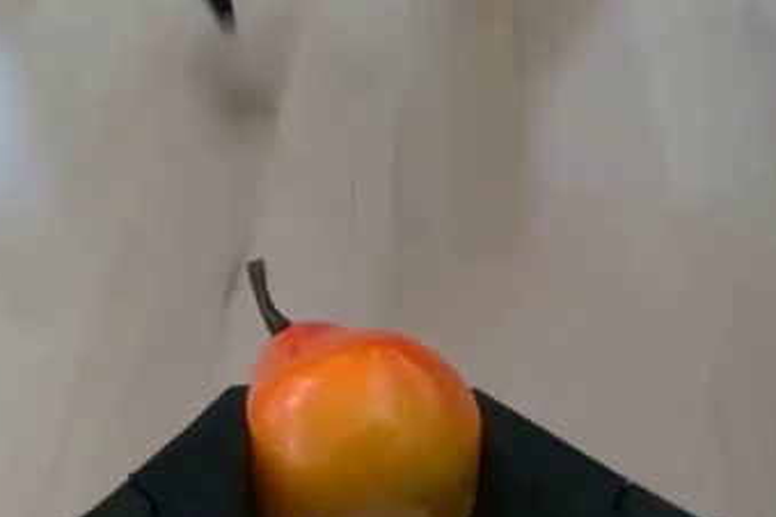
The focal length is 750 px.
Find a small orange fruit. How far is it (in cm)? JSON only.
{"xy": [362, 406], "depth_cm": 8.6}
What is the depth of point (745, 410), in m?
0.203
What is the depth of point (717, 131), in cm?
26.4
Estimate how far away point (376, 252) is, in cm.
25.2
